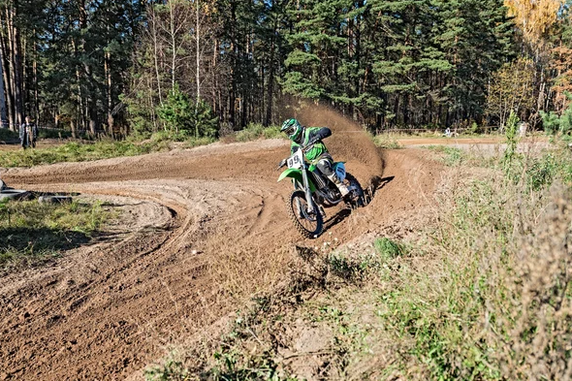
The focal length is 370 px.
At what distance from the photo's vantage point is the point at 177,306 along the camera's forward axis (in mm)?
4409

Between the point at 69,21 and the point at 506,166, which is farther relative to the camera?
the point at 69,21

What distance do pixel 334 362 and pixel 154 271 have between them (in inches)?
134

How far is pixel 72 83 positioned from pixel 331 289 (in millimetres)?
33140

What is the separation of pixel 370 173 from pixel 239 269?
6.99 metres

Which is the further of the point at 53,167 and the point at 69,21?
the point at 69,21

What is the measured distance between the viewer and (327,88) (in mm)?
34648

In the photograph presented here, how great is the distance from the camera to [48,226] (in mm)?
7023

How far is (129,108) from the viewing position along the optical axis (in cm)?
2659

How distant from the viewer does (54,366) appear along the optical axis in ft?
11.5

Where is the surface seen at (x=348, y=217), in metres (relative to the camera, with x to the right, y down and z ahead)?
(1.25, 0.54, 7.39)

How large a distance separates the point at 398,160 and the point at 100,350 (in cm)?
1029

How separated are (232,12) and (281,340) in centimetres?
3644

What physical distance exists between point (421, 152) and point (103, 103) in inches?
1233

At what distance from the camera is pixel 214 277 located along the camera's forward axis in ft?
16.5

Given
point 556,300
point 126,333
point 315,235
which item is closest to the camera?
point 556,300

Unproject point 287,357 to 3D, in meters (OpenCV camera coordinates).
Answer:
(0.01, 1.34, 2.96)

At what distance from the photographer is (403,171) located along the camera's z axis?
1034cm

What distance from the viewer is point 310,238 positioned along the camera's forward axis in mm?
6543

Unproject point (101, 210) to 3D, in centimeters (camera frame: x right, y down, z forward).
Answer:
(-412, 46, 825)

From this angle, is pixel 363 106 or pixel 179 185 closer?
pixel 179 185

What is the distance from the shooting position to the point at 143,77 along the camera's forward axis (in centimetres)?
2703

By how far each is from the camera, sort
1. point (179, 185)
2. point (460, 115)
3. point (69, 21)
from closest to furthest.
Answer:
point (179, 185) < point (69, 21) < point (460, 115)
